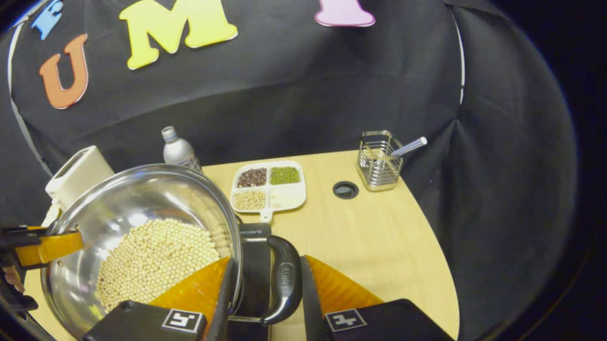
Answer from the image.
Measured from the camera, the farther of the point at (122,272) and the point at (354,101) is the point at (354,101).
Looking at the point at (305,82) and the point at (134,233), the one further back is the point at (305,82).
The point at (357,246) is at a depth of 0.321 metres.
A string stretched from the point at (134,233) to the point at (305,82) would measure 0.562 metres.
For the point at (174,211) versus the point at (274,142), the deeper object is the point at (274,142).
